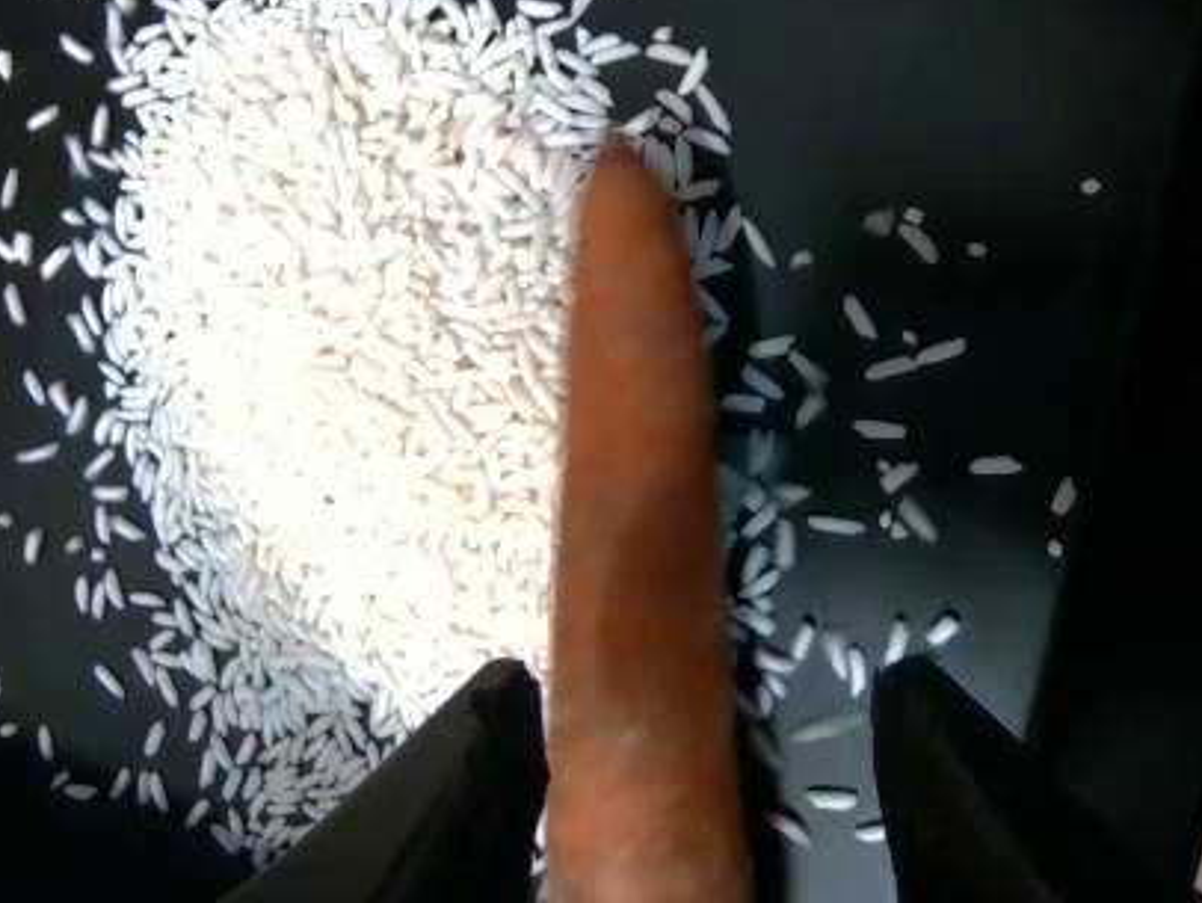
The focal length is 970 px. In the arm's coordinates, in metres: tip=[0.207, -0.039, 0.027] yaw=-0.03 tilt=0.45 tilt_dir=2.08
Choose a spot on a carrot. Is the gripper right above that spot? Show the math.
Carrot: pixel (640, 457)
Going straight down, the gripper lands at: (738, 628)
Offset right in the image ≈ -0.011 m
Offset up in the image ≈ 0.022 m
Image right, in the arm's axes = (cos(yaw), sin(yaw)) = (cos(-0.03), sin(-0.03)) = (1.000, -0.030)
Image up, in the arm's axes = (-sin(yaw), cos(yaw)) = (0.030, 1.000)
Move = offset right * image right + offset up * image up = -0.011 * (1.000, -0.030) + 0.022 * (0.030, 1.000) = (-0.010, 0.022) m
New position = tip + move = (0.207, -0.039) + (-0.010, 0.022) = (0.197, -0.017) m
Distance to move = sqrt((-0.010)^2 + 0.022^2) = 0.024 m
Lined up (within 0.02 m)? 0.024 >= 0.02, so no
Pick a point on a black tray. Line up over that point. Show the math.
Black tray: pixel (1043, 42)
Going straight down, the gripper lands at: (738, 628)
Offset right in the image ≈ 0.035 m
Offset up in the image ≈ 0.073 m
Image right, in the arm's axes = (cos(yaw), sin(yaw)) = (cos(-0.03), sin(-0.03)) = (1.000, -0.030)
Image up, in the arm's axes = (-sin(yaw), cos(yaw)) = (0.030, 1.000)
Move = offset right * image right + offset up * image up = 0.035 * (1.000, -0.030) + 0.073 * (0.030, 1.000) = (0.037, 0.072) m
New position = tip + move = (0.207, -0.039) + (0.037, 0.072) = (0.244, 0.033) m
Distance to move = sqrt(0.037^2 + 0.072^2) = 0.081 m
Already lined up (within 0.02 m)? 0.081 >= 0.02, so no
